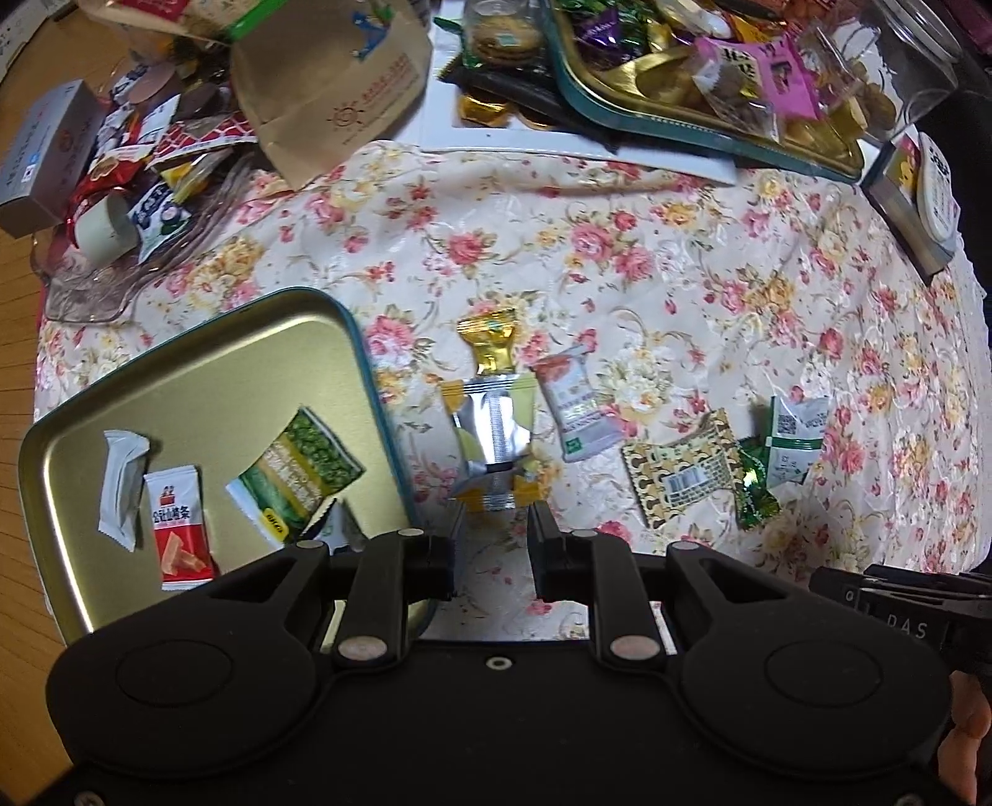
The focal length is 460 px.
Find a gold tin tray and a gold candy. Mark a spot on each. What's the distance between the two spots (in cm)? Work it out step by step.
Gold tin tray: at (186, 366), depth ≈ 24.3 cm
Gold candy: at (490, 341), depth ≈ 24.8 cm
Gap in the image plane ≈ 19.3 cm
Depth gap = 24.8 − 24.3 = 0.5 cm
Total distance = √(gap in the image plane² + depth gap²) = √(19.3² + 0.5²) = 19.3 cm
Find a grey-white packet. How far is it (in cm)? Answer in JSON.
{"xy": [574, 410], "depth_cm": 24.9}
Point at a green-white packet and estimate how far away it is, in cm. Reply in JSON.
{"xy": [794, 444], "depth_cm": 24.0}
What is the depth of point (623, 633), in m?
0.06
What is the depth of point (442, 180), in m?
0.24
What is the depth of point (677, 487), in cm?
24.5
